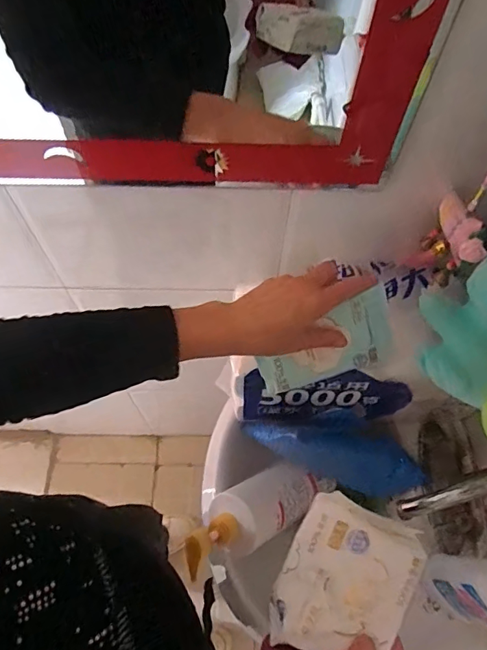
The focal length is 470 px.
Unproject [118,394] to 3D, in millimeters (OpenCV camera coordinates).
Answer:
(-369, 207, 1399)

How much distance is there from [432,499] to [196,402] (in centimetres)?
99.6

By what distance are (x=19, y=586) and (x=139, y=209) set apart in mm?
379

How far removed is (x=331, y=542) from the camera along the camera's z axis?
1.183ft

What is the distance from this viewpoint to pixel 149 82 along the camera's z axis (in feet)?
3.032

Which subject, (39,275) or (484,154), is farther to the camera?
(39,275)

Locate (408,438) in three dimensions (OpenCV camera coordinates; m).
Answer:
(0.255, 0.175, 0.717)

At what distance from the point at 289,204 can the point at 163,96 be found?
0.596 metres

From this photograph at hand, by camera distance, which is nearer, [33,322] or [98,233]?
[33,322]

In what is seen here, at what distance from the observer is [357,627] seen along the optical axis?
360 mm

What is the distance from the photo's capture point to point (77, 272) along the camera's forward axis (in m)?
0.638

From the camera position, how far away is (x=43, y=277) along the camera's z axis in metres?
0.646

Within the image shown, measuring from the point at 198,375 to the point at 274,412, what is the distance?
2.459 ft

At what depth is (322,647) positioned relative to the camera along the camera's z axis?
358mm

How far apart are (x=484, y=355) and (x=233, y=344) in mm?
234

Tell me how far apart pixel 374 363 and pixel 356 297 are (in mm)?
89

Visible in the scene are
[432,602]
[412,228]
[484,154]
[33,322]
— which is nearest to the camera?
[33,322]

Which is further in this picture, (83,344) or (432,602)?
(432,602)

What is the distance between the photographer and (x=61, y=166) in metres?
0.451

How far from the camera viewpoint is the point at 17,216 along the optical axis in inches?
20.40

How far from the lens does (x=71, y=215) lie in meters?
0.519

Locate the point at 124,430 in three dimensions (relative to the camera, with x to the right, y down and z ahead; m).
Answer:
(-0.356, 0.315, 1.410)

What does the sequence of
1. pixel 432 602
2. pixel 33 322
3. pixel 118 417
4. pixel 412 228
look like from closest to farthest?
1. pixel 33 322
2. pixel 412 228
3. pixel 432 602
4. pixel 118 417
